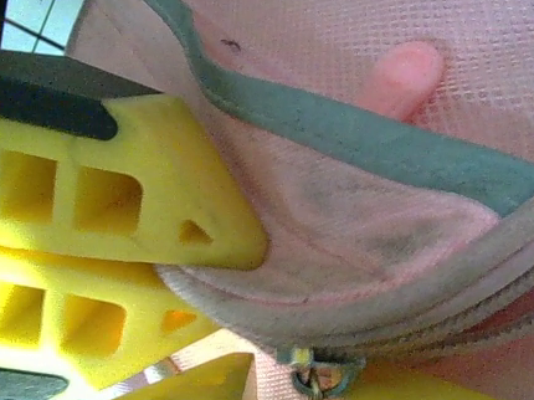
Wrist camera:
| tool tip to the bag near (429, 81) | 0.06 meters |
